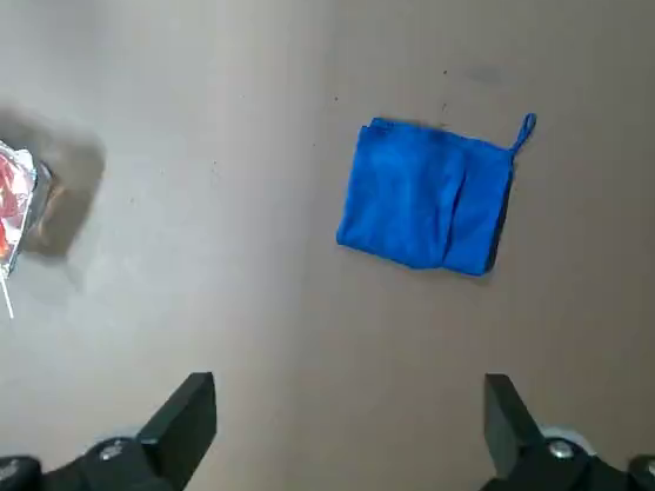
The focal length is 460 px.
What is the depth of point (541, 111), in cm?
48.6
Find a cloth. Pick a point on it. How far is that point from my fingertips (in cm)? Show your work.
Where the fingertips would meet: at (352, 378), depth ≈ 15.6 cm
Cloth: at (427, 187), depth ≈ 49.1 cm
Ahead = object depth − fingertip depth = 49.1 − 15.6 = 33.5 cm
Right of the fingertips ≈ 6.2 cm
Down from the fingertips ≈ -8.8 cm
Total distance = √(ahead² + right² + down²) = √(33.5² + 6.2² + (-8.8)²) = 35.2 cm
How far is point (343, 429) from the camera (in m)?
0.542
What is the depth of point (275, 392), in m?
0.541
